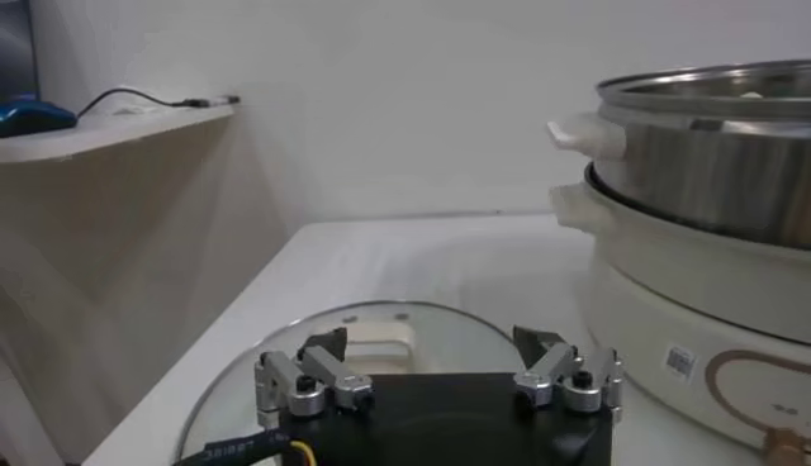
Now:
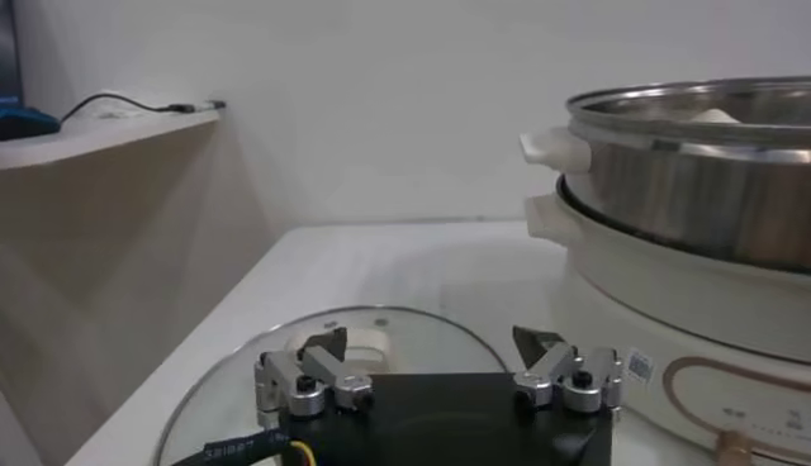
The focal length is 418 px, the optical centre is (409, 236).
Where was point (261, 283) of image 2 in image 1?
[278, 277]
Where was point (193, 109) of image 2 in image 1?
[207, 104]
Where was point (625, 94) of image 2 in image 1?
[658, 79]
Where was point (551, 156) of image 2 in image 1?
[584, 141]
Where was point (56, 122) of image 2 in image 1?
[73, 116]
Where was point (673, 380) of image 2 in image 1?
[716, 375]
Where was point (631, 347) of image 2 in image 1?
[669, 341]
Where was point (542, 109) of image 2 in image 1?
[562, 99]
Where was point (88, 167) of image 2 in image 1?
[104, 164]
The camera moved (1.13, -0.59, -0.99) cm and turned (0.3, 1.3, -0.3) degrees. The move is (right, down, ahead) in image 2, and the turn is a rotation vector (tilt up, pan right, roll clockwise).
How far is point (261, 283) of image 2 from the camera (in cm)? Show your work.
In image 1: (278, 277)
Lens distortion: small
With the camera's turn undone = (278, 277) rotated by (-0.3, -1.3, 0.3) degrees = (267, 279)
Disparity in x = 267 - 261 = 6 px, too small to triangulate
Estimated depth ≈ 55.6 cm
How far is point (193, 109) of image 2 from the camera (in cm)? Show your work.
In image 1: (207, 104)
Lens distortion: small
With the camera's turn undone = (207, 104) rotated by (-0.3, -1.3, 0.3) degrees = (196, 104)
Disparity in y = 104 - 109 = -5 px, too small to triangulate
Estimated depth ≈ 62.9 cm
